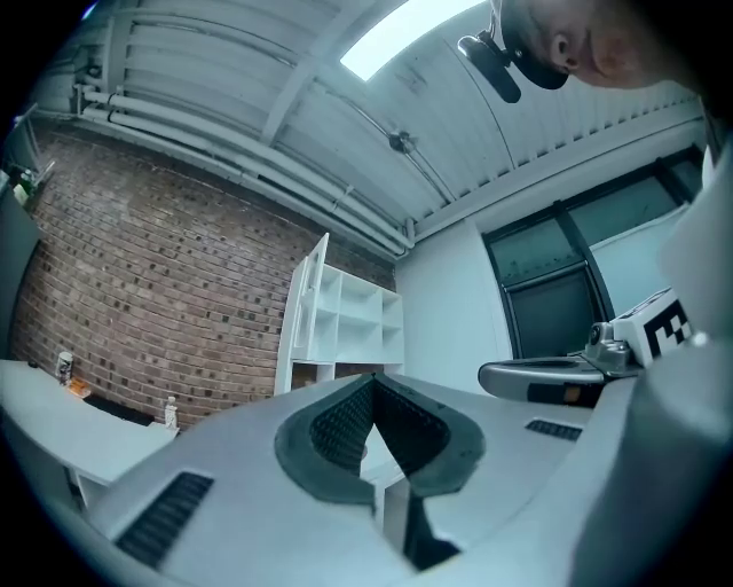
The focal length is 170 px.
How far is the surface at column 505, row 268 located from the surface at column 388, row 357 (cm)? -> Approximately 149.8 cm.
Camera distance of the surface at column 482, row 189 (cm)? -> The camera is 140.8 cm from the surface at column 482, row 189.
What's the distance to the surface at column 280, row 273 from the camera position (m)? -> It's about 1.206 m away.
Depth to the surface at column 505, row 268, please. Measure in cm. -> About 153.1 cm from the camera.
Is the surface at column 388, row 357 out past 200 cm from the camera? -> no
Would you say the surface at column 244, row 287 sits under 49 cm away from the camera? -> no
